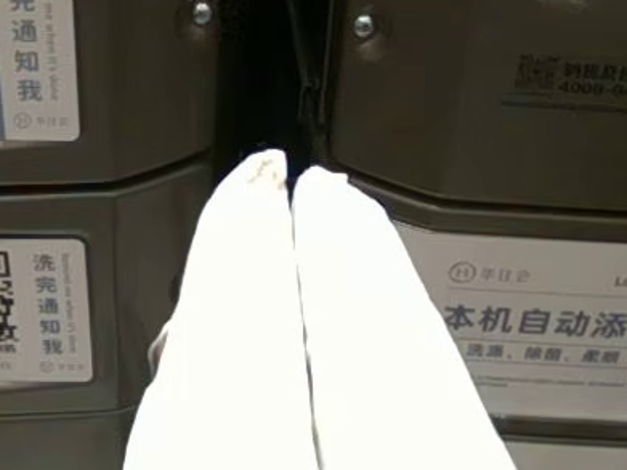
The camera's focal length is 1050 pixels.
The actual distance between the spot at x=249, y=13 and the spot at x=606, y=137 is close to 0.15 m.
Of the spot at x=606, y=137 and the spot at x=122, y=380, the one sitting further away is the spot at x=122, y=380.
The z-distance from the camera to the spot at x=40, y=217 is 0.45 m.
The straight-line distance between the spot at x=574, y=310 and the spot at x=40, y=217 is 0.24 m.
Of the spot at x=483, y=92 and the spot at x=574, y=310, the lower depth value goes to the spot at x=483, y=92.
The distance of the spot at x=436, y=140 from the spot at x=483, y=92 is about 0.03 m.
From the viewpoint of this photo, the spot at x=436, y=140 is 0.44 m away.
